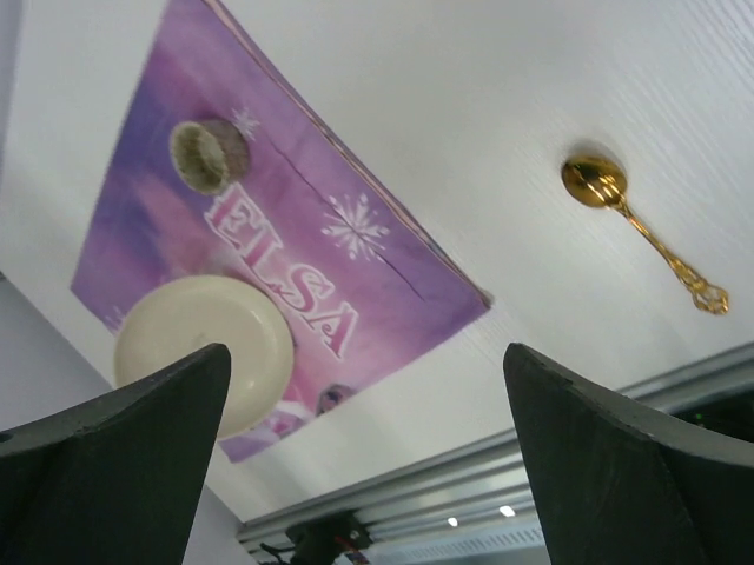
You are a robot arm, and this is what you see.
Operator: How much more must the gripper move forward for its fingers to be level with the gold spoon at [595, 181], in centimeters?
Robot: 17.8 centimeters
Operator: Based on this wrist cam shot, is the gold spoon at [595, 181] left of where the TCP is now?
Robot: no
